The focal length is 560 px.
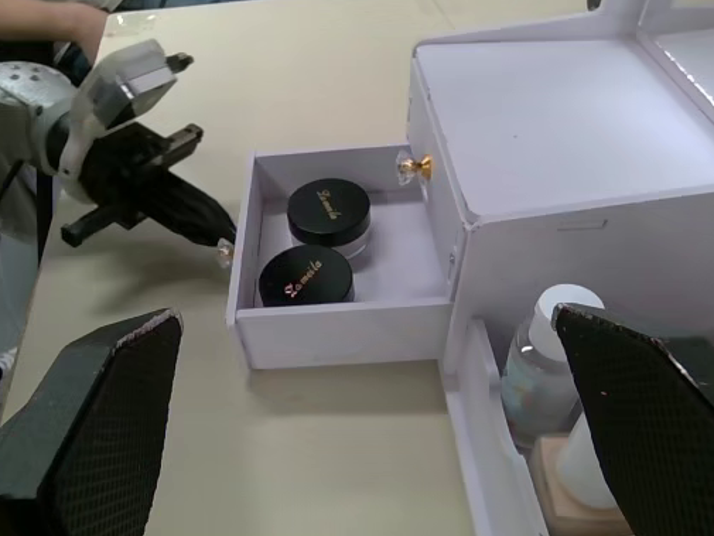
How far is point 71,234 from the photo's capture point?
338mm

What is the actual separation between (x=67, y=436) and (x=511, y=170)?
0.227 metres

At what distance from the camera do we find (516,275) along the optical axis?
25.1 centimetres

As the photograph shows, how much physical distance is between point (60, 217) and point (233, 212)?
0.441ft

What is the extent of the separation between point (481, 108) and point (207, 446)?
0.227 m

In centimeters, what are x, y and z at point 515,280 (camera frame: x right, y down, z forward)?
(7.1, 0.6, 25.4)

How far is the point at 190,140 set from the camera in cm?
37.1

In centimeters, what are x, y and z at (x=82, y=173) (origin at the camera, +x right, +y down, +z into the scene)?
(-17.2, -5.9, 33.5)

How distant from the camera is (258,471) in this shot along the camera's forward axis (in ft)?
0.917

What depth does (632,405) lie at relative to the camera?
8.2cm

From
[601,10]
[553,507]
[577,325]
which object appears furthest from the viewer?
[601,10]

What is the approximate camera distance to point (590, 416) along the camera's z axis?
0.313 ft

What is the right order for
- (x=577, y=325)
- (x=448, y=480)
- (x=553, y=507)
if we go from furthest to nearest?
1. (x=448, y=480)
2. (x=553, y=507)
3. (x=577, y=325)

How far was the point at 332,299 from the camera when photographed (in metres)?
0.302

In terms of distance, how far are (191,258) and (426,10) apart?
0.448 m

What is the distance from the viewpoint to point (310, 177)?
1.264 feet

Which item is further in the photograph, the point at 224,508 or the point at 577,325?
the point at 224,508

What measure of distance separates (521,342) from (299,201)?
0.597ft

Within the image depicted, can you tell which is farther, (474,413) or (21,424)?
(474,413)

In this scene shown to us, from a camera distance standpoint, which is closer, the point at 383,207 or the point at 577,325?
the point at 577,325

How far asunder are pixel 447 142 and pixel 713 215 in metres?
0.116

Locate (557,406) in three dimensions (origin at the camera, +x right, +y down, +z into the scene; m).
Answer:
(0.077, 0.054, 0.219)

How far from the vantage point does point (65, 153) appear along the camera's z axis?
32.7 centimetres
